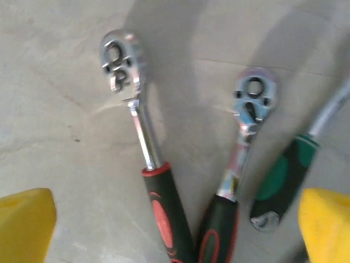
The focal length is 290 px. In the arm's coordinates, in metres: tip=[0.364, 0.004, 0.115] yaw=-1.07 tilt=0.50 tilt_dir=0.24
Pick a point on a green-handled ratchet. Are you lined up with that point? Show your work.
Green-handled ratchet: pixel (286, 171)
Spot straight below the gripper: (157, 157)
Offset right in the image ≈ 0.080 m
Offset up in the image ≈ -0.011 m
Image right, in the arm's axes = (cos(yaw), sin(yaw)) = (cos(-1.07), sin(-1.07)) = (0.480, -0.877)
Image up, in the arm's axes = (-sin(yaw), cos(yaw)) = (0.877, 0.480)
Move = offset right * image right + offset up * image up = 0.080 * (0.480, -0.877) + (-0.011) * (0.877, 0.480) = (0.029, -0.075) m
Goal = tip + move = (0.364, 0.004) + (0.029, -0.075) = (0.393, -0.071) m
Distance to move = sqrt(0.029^2 + (-0.075)^2) = 0.080 m
Lined up (within 0.02 m)? 0.080 >= 0.02, so no
